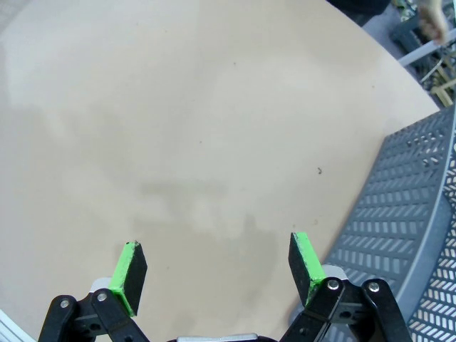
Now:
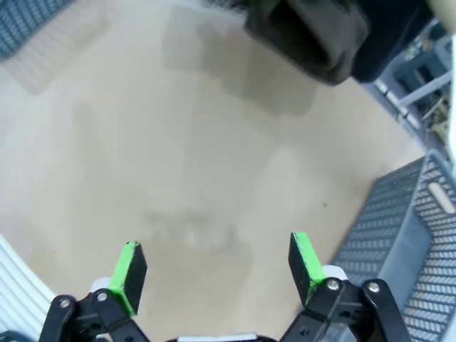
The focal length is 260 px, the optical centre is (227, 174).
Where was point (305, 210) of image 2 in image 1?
[292, 180]
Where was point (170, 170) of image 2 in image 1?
[103, 137]
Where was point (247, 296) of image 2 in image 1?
[217, 301]
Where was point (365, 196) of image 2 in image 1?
[373, 159]
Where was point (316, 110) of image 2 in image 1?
[302, 49]
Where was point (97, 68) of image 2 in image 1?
[28, 28]
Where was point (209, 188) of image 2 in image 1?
[155, 156]
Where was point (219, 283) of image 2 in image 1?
[177, 286]
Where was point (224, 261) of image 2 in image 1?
[180, 257]
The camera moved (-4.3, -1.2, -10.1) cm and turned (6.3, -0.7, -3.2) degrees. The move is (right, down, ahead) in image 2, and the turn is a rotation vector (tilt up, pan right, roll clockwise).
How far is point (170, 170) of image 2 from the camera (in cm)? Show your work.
Same point in image 1: (103, 137)
Lens distortion: too large to triangulate
Estimated depth ≈ 34.0 cm
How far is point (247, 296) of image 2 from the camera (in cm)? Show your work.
Same point in image 1: (217, 301)
Lens distortion: too large to triangulate
Estimated depth ≈ 32.4 cm
